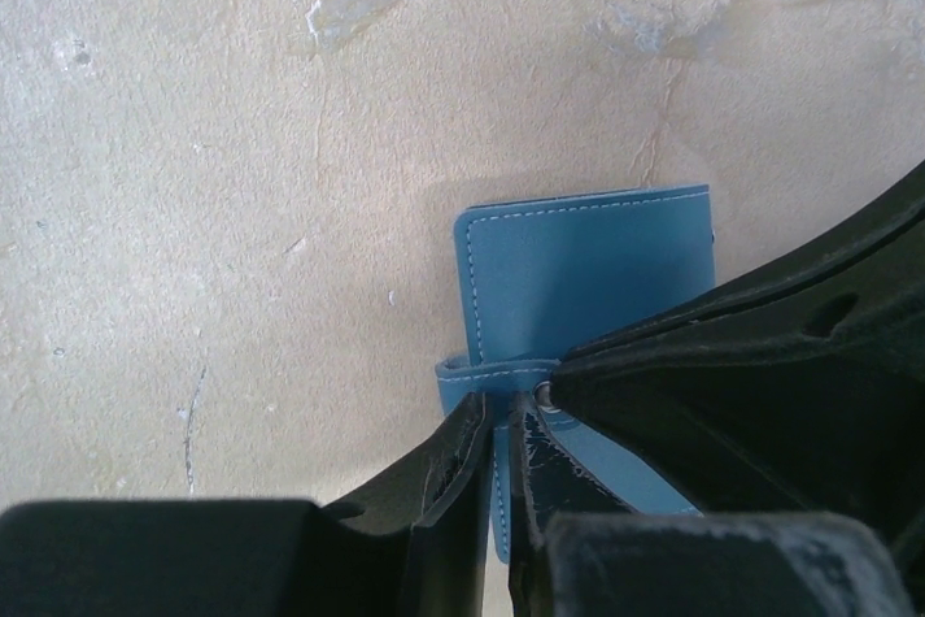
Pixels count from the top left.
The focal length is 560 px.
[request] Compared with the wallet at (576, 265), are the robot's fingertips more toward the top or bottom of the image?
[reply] Bottom.
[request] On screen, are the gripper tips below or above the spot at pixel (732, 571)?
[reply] Above.
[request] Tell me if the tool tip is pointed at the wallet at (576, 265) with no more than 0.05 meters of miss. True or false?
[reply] True.
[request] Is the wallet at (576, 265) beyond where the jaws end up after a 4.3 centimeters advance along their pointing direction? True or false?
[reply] False.
